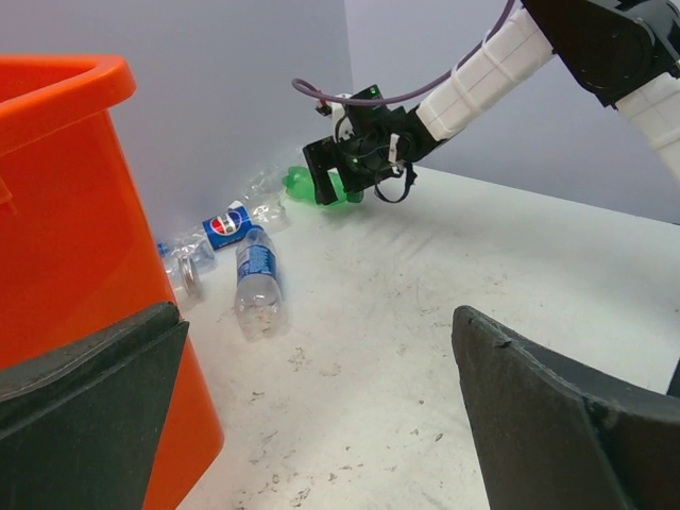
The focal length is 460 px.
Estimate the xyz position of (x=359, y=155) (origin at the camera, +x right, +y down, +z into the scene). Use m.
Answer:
(0.028, -0.144, 0.670)

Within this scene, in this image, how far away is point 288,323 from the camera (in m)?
0.62

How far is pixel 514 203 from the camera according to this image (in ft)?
2.60

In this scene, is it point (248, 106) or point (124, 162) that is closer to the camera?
point (124, 162)

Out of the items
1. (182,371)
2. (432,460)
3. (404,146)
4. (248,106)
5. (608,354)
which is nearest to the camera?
(182,371)

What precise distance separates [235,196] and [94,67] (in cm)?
58.8

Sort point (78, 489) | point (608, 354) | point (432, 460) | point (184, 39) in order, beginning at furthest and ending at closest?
point (184, 39)
point (608, 354)
point (432, 460)
point (78, 489)

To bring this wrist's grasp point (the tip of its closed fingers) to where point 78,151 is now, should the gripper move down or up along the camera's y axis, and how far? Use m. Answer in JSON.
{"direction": "up", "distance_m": 0.079}

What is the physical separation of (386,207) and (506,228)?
0.690 ft

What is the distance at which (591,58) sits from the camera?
1.309 feet

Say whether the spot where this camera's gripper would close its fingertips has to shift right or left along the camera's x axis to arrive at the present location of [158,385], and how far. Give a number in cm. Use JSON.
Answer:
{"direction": "left", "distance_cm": 4.2}

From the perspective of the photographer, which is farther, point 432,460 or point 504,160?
point 504,160

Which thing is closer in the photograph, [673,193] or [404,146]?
[404,146]

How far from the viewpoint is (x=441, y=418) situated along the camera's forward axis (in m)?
0.48

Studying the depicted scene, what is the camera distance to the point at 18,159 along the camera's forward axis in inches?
9.22

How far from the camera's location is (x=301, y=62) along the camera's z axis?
89.1 centimetres

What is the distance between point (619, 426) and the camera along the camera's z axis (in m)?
0.06

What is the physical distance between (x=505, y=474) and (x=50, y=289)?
0.27 metres

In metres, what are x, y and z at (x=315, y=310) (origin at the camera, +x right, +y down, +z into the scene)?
(-0.035, 0.077, 0.634)

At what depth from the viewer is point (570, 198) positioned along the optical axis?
32.50 inches

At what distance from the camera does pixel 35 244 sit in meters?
0.26

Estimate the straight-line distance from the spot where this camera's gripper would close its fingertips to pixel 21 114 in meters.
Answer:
0.19

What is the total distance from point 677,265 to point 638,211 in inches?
6.60

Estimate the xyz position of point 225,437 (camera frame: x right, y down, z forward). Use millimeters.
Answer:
(-123, 196, 488)

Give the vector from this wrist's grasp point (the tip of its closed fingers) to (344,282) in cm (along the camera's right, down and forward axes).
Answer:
(1.5, 2.1, 52.8)

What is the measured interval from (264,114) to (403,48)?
302 millimetres

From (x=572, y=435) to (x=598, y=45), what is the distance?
0.42 metres
